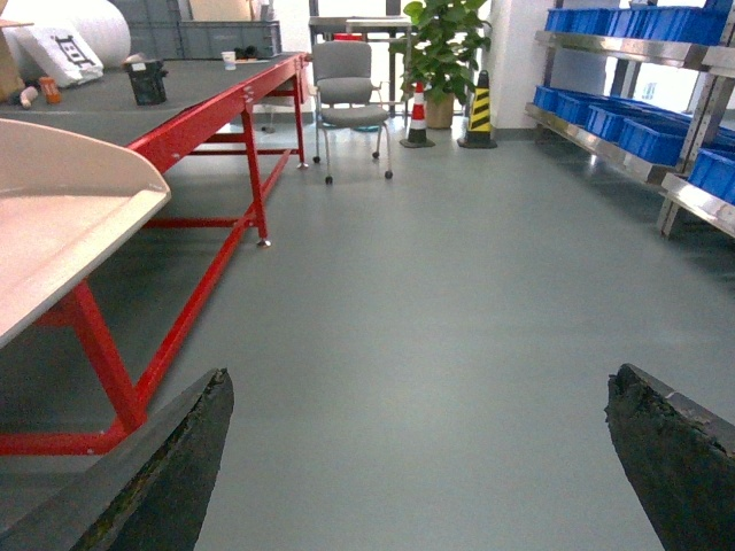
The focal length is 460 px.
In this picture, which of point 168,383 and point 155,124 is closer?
point 155,124

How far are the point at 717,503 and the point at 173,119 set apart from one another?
1500mm

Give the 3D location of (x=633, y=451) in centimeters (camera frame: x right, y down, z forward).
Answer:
(5.0, 3.3, 8.8)

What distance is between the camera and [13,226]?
0.316m

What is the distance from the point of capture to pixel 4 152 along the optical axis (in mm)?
341

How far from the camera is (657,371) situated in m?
1.568

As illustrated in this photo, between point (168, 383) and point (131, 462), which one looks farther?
point (168, 383)

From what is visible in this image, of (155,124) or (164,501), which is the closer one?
(164,501)

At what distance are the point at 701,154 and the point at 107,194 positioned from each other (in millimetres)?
2516

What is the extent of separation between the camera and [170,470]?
0.245 ft

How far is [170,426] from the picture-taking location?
78 mm

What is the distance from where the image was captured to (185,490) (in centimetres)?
8.0

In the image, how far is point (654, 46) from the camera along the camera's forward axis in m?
2.364

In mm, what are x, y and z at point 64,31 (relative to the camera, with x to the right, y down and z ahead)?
(-1305, -1065, 1920)

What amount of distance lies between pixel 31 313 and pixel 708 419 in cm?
30.7

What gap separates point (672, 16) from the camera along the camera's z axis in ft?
7.368

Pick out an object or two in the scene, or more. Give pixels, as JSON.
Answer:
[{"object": "grey chair", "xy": [348, 99]}, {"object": "grey floor", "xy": [436, 287]}]
